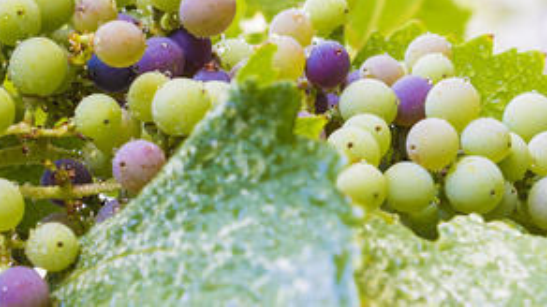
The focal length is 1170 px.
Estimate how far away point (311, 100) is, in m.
0.264
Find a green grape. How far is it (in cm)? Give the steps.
Location: (369, 100)
Edge pixels: (341, 96), (398, 103)
Size in pixels = √((398 − 341)² + (103 − 96)²) = 57 px
Actual size ≈ 1.3 cm
Distance = focal length × actual size / size in pixels = 1170 × 1.3 / 57 = 26.7 cm
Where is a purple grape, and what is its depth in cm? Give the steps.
Location: (137, 163)
Edge pixels: (120, 184), (156, 145)
Size in pixels = √((156 − 120)² + (184 − 145)²) = 53 px
Actual size ≈ 1.1 cm
Distance = focal length × actual size / size in pixels = 1170 × 1.1 / 53 = 24.3 cm
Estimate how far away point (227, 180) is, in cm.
22.0
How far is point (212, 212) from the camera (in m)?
0.219
